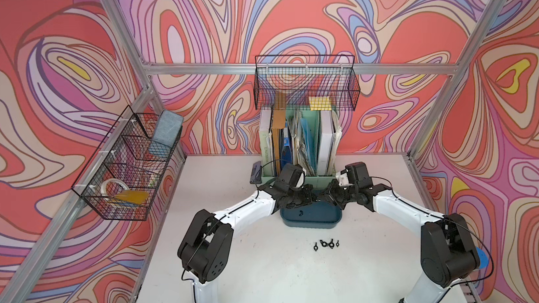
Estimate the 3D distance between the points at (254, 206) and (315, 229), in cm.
43.4
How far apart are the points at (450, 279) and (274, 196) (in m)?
0.431
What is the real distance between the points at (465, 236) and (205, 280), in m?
0.537
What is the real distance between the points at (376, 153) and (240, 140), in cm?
71.1
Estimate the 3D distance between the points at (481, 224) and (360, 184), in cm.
47.0
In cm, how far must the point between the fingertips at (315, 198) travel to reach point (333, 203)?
7.8
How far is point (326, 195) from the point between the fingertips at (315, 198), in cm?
9.1
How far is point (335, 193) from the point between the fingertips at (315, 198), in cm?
10.3
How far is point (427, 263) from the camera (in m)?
0.506
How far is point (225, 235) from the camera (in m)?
0.483
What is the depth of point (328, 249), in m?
0.913
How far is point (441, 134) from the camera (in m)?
1.042
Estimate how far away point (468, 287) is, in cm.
84.7
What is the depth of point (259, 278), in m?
0.859
